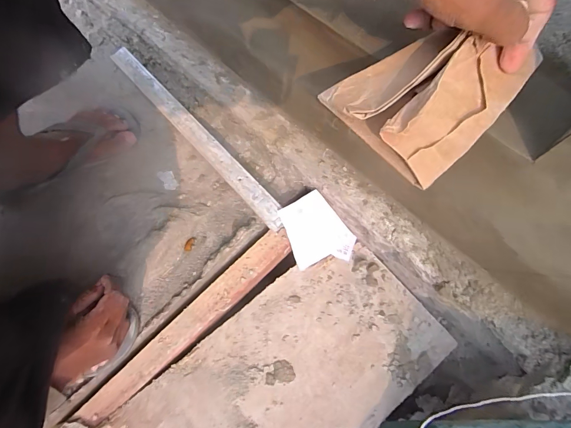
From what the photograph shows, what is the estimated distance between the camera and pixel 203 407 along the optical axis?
0.446m

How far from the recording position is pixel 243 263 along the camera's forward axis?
1.623 ft

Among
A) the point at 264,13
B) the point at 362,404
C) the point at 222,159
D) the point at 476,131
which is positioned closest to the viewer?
the point at 476,131

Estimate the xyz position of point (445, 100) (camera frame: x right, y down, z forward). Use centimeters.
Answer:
(10.9, -7.7, 22.2)

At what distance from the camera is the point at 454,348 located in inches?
18.90

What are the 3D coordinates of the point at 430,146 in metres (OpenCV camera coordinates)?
(0.093, -0.043, 0.211)

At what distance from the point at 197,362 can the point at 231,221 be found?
211 millimetres

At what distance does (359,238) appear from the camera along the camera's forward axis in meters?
0.531

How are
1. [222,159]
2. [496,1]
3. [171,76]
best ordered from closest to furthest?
[496,1] < [222,159] < [171,76]

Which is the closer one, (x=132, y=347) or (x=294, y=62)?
(x=294, y=62)

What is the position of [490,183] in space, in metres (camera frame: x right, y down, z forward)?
(0.196, -0.029, 0.315)

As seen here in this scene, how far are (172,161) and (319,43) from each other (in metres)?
0.335

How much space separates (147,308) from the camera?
1.620ft

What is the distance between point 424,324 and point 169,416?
38.2cm

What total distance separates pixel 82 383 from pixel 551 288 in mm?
597

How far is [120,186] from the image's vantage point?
0.552 meters

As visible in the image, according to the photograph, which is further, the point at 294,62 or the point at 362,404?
the point at 362,404

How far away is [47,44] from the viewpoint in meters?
0.428

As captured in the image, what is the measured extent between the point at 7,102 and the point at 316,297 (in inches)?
19.72

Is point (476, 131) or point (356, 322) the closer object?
point (476, 131)

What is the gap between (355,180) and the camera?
0.483 m

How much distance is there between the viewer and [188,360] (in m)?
0.467

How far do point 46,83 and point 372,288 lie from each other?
1.798 ft
